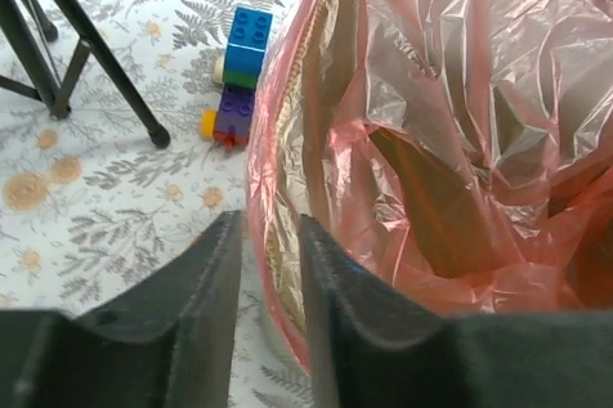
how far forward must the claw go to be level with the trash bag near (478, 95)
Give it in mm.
77

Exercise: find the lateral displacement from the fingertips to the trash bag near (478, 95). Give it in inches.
3.4 right

